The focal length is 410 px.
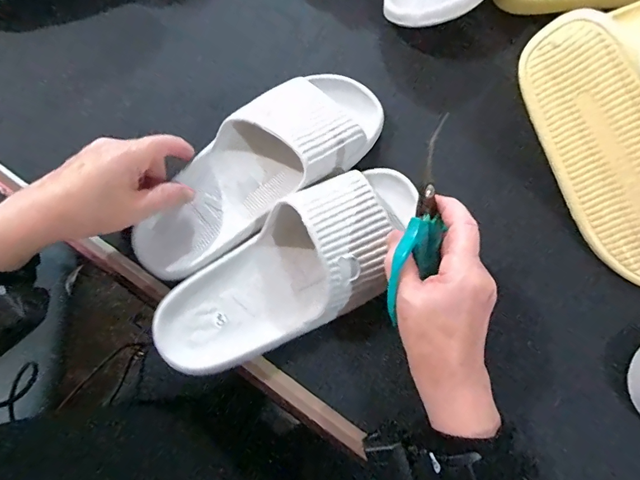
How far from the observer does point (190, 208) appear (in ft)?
1.190

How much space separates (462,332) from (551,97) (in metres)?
0.241

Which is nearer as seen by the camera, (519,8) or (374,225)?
(374,225)

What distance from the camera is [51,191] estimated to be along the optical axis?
294 millimetres

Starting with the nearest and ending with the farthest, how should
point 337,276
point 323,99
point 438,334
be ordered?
1. point 438,334
2. point 337,276
3. point 323,99

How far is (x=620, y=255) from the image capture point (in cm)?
36.7

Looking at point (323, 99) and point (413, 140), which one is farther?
point (413, 140)

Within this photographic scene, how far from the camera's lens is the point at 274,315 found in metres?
0.347

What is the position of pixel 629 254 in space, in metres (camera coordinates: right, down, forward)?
(0.275, 0.013, 0.362)

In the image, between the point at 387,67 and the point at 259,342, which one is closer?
the point at 259,342

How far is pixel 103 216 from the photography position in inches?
12.22

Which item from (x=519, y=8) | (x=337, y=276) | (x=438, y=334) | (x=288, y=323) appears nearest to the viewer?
(x=438, y=334)

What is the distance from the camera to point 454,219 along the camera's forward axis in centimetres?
28.6

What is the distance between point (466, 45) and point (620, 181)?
8.47 inches

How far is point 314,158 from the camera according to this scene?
0.334 m

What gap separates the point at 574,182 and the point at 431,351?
0.228m

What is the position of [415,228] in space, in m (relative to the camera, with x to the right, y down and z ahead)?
(0.068, -0.008, 0.289)

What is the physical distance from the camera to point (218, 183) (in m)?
0.369

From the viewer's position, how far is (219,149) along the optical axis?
374 millimetres

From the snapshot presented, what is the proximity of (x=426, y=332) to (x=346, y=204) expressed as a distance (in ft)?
0.386

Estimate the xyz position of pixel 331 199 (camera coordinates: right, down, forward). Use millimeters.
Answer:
(9, -33, 329)

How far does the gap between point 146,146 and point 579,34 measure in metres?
0.364

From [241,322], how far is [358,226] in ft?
0.423
